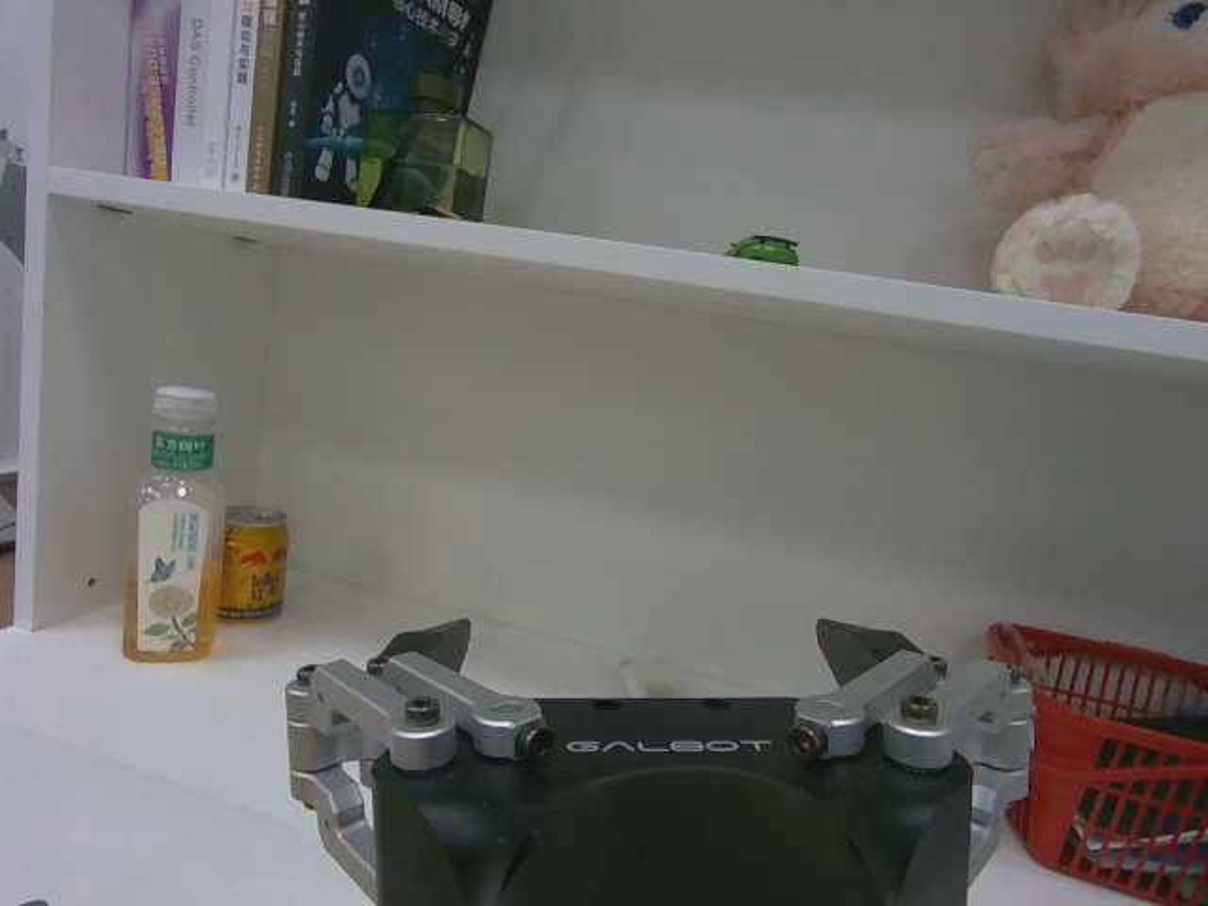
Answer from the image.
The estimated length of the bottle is 8 inches.
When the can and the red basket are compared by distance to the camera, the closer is the red basket.
